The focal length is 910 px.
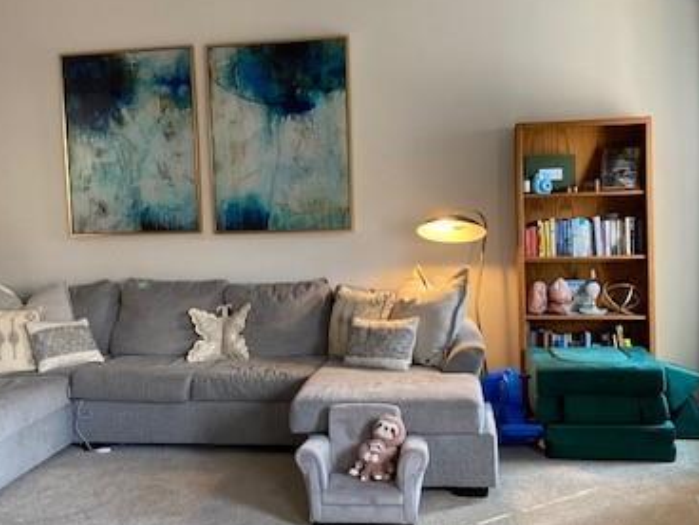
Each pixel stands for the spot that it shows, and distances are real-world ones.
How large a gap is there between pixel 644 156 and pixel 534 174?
613 millimetres

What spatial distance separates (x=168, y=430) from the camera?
5048 mm

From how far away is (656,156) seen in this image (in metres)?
5.57

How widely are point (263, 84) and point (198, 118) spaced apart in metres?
0.49

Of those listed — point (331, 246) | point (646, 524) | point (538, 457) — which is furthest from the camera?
point (331, 246)

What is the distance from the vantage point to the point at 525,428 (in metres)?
5.07

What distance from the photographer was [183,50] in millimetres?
5865

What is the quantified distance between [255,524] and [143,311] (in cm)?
205

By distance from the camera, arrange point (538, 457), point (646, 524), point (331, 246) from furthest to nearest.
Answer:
point (331, 246) → point (538, 457) → point (646, 524)

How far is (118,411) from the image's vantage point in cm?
508

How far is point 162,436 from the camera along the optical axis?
5.06 meters

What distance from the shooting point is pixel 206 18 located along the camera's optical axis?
19.2 ft

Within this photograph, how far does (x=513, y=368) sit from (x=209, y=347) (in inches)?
73.0

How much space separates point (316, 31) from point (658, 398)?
2.96 m

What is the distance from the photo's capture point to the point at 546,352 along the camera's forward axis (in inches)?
203

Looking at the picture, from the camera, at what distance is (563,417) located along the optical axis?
4838 millimetres

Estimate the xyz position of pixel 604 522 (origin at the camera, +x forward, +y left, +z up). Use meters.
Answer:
(3.94, -1.07, -1.09)

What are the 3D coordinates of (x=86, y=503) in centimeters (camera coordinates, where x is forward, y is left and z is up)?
(425, 125, -114)

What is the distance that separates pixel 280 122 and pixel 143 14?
118 centimetres

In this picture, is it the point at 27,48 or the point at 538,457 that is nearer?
the point at 538,457

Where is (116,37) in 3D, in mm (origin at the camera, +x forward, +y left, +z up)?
(5964, 1543, 1492)

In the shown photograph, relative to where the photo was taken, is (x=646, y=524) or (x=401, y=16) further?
(x=401, y=16)
